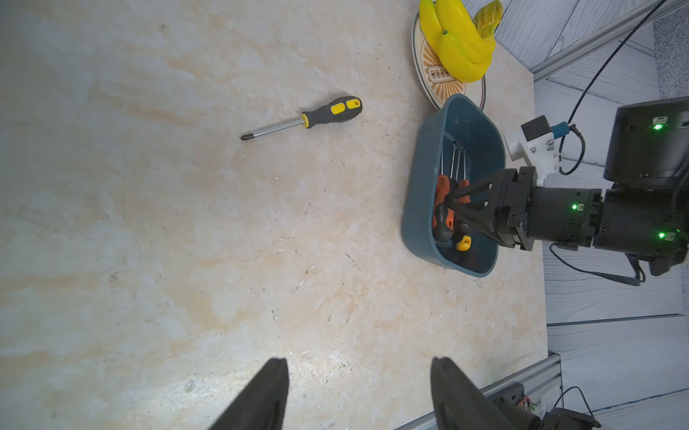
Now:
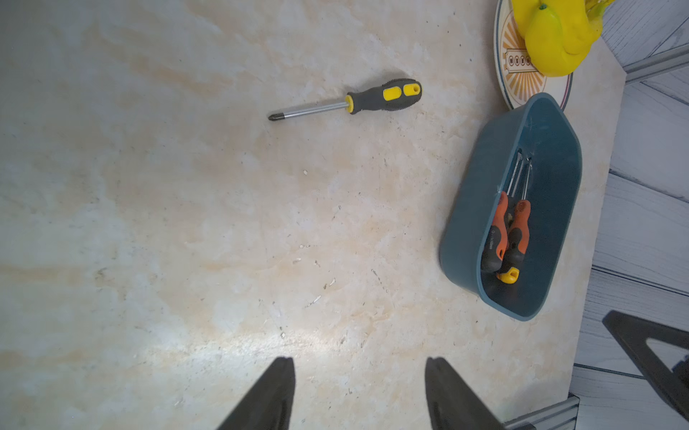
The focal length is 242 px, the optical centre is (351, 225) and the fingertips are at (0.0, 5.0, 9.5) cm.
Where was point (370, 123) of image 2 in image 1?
[325, 133]
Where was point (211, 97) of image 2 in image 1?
[193, 127]
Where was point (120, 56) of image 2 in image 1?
[117, 104]
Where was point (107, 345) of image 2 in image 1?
[123, 339]
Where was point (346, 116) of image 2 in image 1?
[304, 130]
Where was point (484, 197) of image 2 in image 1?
[426, 180]
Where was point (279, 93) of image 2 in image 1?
[246, 119]
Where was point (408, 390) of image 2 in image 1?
[396, 359]
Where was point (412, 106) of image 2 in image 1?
[357, 117]
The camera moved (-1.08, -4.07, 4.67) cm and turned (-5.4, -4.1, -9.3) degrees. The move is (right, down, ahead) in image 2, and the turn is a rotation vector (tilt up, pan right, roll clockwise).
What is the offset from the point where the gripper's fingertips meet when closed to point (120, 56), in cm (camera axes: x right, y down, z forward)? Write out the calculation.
In image 1: (117, 104)
Lens distortion: small
With the camera's turn undone = (117, 104) rotated by (5.4, 4.1, 9.3) degrees = (160, 47)
Parallax in x = 160 − 120 = 40 px
Pixels from centre = 160 − 351 = -191 px
Depth = (focal length × move right − pixels from centre × move ahead) / parallax = (242 × (-1.08) − (-191) × 4.67) / 40 = (-261.36 − (-891.97)) / 40 = 630.61 / 40 = 15.8 cm
Right of the camera ≈ -15.1 cm
Down from the camera ≈ -10.4 cm
From the fingertips = (right, down, depth) − fingertips = (-15.1, -10.4, 15.8) − (0.0, 5.0, 9.5) = (-15.1, -15.4, 6.3) cm
Would the fingertips close on that exact spot? no
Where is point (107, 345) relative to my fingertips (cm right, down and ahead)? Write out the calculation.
In image 1: (123, 339)
Lens distortion: small
With the camera's turn undone = (123, 339) rotated by (5.4, 4.1, 9.3) degrees = (148, 273)
Parallax in y = 273 − 345 = -72 px
Pixels from centre = 273 − 225 = 48 px
Depth = (focal length × move down − pixels from centre × move ahead) / parallax = (242 × (-4.07) − 48 × 4.67) / (-72) = (-984.94 − 224.16) / (-72) = -1209.1 / (-72) = 16.8 cm
Right of the camera ≈ -17.1 cm
Down from the camera ≈ 7.8 cm
From the fingertips = (right, down, depth) − fingertips = (-17.1, 7.8, 16.8) − (0.0, 5.0, 9.5) = (-17.1, 2.8, 7.3) cm
Would the fingertips close on that exact spot? no
